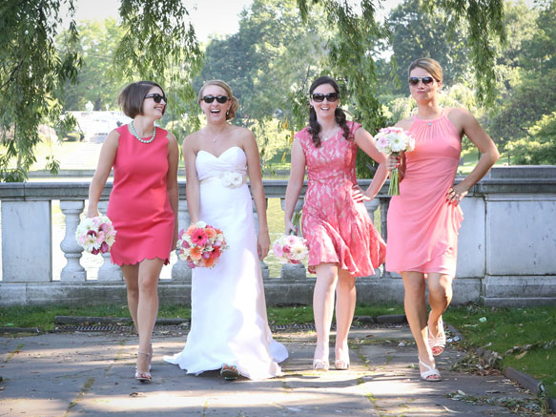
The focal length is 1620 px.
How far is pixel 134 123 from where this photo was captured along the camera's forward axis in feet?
36.0

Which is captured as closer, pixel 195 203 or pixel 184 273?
pixel 195 203

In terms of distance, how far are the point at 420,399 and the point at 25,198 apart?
671cm

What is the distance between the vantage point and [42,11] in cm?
1969

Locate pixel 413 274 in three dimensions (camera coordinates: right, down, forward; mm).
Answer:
(918, 446, 10990)

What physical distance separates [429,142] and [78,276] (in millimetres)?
5823

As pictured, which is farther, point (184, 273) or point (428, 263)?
point (184, 273)

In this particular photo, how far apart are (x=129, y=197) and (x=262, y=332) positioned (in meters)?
1.36

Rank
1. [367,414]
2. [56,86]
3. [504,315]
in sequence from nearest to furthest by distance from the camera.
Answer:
[367,414] < [504,315] < [56,86]

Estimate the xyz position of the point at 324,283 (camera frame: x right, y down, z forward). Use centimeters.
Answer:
(33, 53, 1143)

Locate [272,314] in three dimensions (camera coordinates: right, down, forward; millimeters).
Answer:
(-54, 993, 15227)

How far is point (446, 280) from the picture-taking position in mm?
10832

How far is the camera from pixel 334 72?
21933 millimetres

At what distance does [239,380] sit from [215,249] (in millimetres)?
889

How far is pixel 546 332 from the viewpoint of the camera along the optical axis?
40.7 ft

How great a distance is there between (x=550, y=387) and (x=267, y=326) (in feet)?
8.89

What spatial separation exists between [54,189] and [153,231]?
15.3 ft

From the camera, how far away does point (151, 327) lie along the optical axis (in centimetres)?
1070

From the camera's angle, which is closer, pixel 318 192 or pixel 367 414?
pixel 367 414

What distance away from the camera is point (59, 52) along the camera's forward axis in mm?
21457

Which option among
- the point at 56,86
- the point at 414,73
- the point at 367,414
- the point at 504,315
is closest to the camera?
the point at 367,414

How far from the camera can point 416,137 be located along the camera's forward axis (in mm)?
10975

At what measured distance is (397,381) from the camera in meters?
10.5
